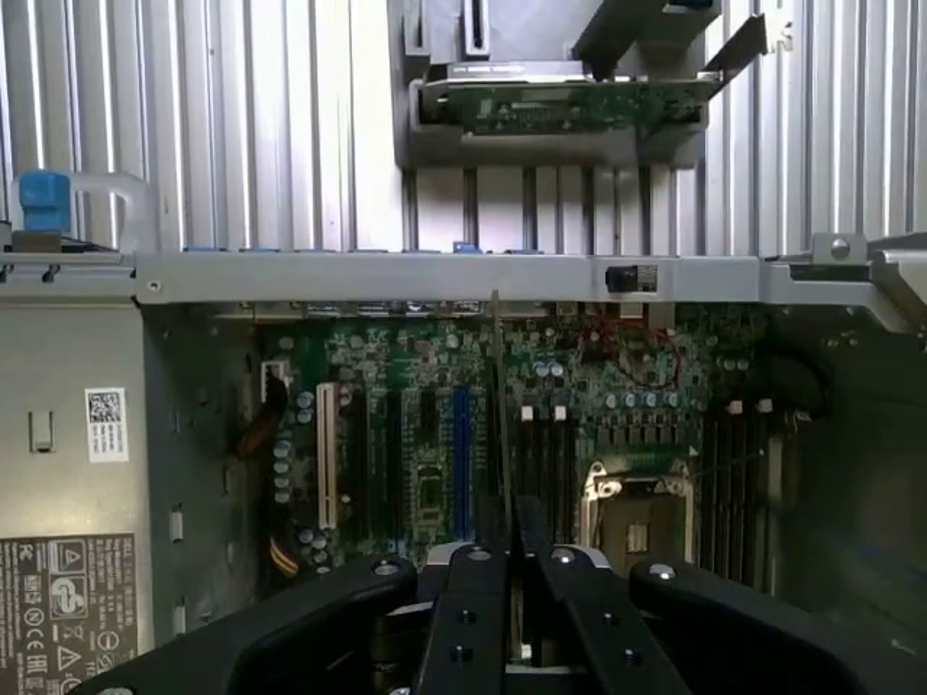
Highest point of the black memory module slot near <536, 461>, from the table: 3 cm
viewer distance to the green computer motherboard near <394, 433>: 35 cm
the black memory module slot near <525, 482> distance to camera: 36 cm
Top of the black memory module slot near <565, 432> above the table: 3 cm
